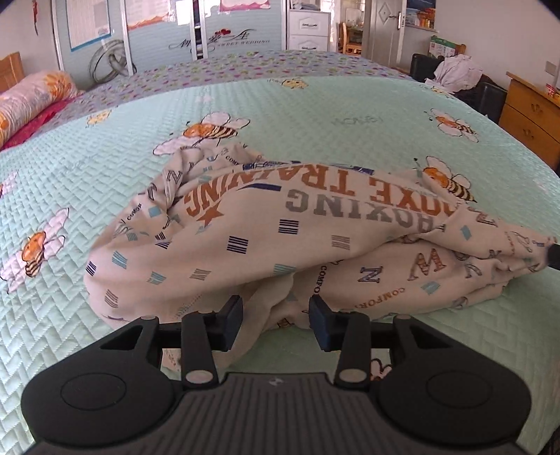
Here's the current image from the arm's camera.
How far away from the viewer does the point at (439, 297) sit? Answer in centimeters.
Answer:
Around 16.2 centimeters
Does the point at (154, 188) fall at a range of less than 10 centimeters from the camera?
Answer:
No
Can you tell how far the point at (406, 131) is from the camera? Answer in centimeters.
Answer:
Around 42.9 centimeters
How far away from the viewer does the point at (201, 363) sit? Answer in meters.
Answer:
Around 0.065 meters
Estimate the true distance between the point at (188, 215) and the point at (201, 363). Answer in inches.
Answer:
Around 6.9 inches
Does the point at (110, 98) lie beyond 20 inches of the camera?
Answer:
Yes
